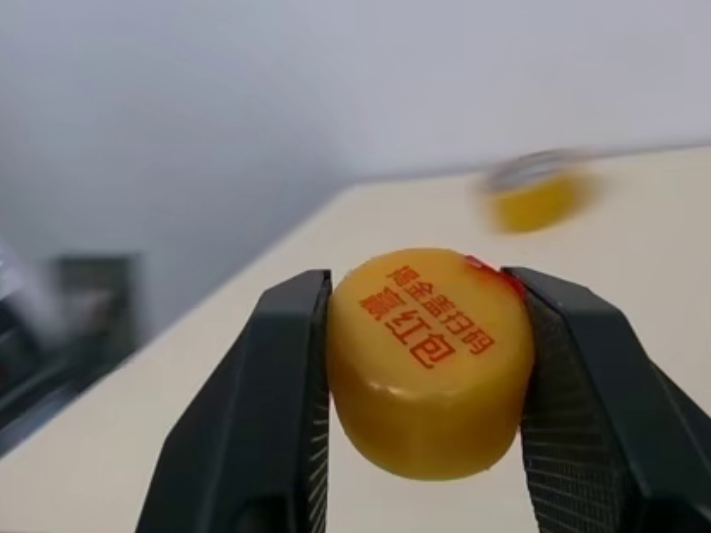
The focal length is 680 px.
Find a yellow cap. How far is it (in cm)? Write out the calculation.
Location: (429, 328)
Opposite edges: (429, 249), (429, 479)
Span in the image = 479 - 249 = 230 px
Real span: about 3.1 cm
Distance = focal length * real span / span in the image = 680 * 3.1 / 230 = 9.2 cm
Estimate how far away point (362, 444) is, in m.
0.087
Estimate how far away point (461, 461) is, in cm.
8.3
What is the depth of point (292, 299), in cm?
8.5
